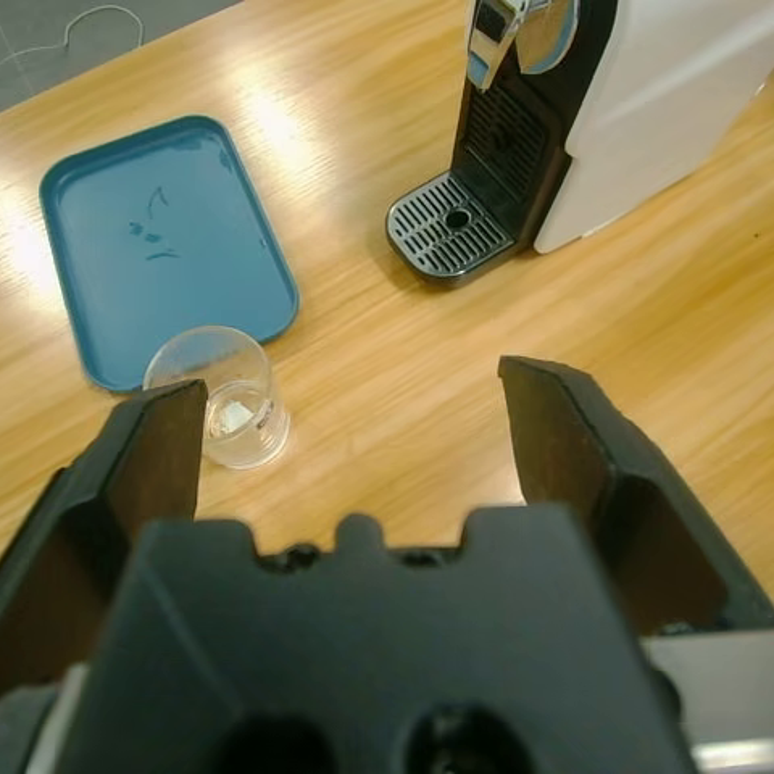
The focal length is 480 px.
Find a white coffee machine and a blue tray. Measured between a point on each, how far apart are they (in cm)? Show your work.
White coffee machine: at (599, 100), depth ≈ 24.4 cm
Blue tray: at (165, 245), depth ≈ 39.8 cm
Offset in the image plane ≈ 28.2 cm
Depth offset = 39.8 - 24.4 = 15.4 cm
Straight-line distance = √(offset in the image plane² + depth offset²) = √(28.2² + 15.4²) = 32.1 cm
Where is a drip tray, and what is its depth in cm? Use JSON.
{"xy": [441, 226], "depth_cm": 36.5}
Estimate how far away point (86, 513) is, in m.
0.08
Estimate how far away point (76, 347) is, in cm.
35.9
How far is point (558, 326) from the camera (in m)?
0.36
